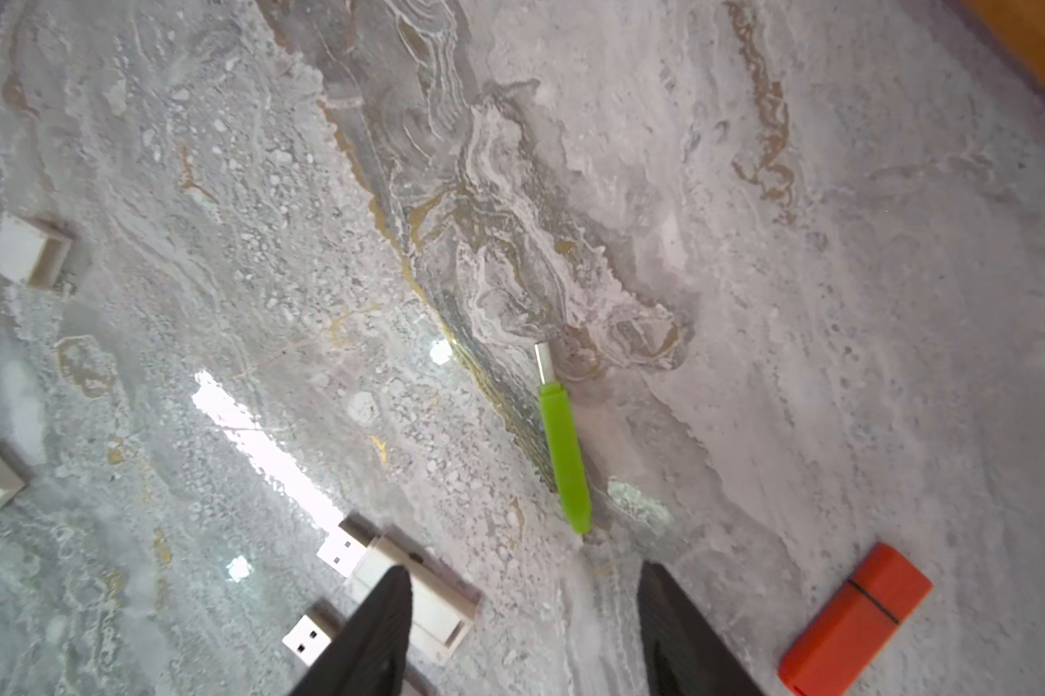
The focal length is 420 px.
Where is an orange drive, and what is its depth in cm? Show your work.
Position in the image: (852, 625)
Opposite edges: (795, 695), (908, 560)
Apparent size = sqrt((908 - 795)^2 + (695 - 560)^2) = 176 px
Actual size ≈ 5.5 cm
Distance = focal length * actual size / apparent size = 420 * 5.5 / 176 = 13.1 cm
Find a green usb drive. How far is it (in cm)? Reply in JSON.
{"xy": [560, 449], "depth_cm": 12.4}
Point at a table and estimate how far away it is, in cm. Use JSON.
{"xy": [766, 239], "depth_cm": 14.1}
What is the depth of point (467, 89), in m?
0.139
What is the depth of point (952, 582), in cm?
14.4
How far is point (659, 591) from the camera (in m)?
0.083
